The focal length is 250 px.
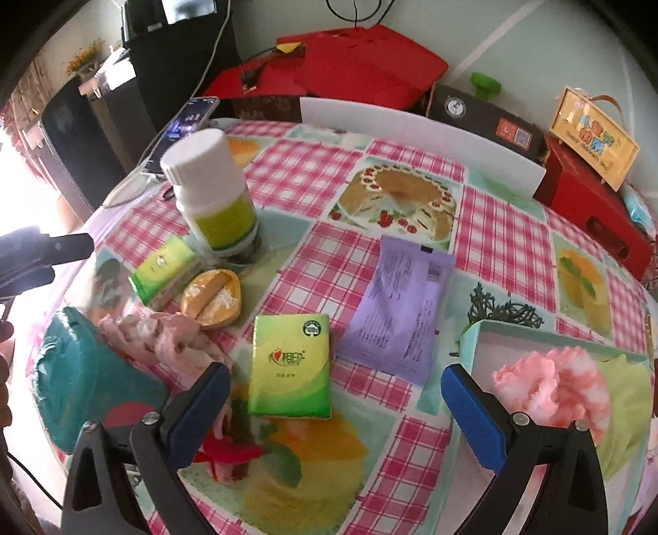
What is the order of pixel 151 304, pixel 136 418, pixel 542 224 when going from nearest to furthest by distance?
pixel 136 418 < pixel 151 304 < pixel 542 224

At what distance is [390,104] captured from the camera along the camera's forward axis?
11.51 inches

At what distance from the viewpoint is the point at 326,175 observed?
25.5 cm

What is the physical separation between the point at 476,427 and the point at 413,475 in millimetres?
83

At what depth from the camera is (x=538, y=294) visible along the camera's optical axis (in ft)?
0.586

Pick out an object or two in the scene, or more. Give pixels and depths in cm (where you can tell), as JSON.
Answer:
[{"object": "teal plastic case", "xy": [86, 387]}, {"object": "lime-green label", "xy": [226, 224], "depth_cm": 17.5}, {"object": "lilac printed sachet", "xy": [397, 317], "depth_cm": 15.9}, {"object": "pink-and-white checked tablecloth", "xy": [411, 198], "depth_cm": 23.6}, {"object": "green-and-yellow tissue packet", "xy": [291, 366], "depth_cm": 13.5}, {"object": "pink-and-white frilly cloth", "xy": [551, 387]}]

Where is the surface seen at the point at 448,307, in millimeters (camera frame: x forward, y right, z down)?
(178, 87, 13)

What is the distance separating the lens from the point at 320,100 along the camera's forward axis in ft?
1.072

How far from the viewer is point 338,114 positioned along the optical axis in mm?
334

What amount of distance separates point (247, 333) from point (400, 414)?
11.8 centimetres

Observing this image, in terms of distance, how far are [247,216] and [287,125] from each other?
231mm

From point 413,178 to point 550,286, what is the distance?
18.6 centimetres

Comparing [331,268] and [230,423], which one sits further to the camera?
[331,268]

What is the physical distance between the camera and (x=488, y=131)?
254 mm

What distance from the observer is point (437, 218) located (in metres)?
0.222

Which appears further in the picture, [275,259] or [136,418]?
[275,259]

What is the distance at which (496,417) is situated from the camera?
0.208 ft

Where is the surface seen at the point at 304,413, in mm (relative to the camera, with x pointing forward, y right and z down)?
(123, -15, 66)
